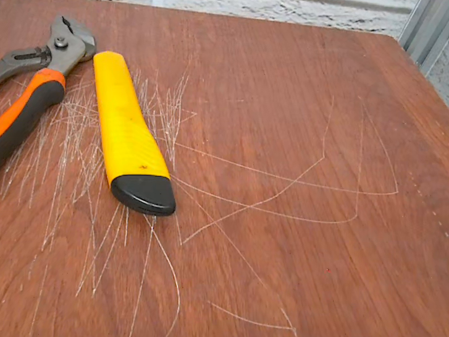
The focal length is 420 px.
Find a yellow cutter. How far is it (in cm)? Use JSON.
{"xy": [128, 120], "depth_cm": 25.7}
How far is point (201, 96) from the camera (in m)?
0.314
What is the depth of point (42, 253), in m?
0.207
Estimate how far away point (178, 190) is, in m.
0.248
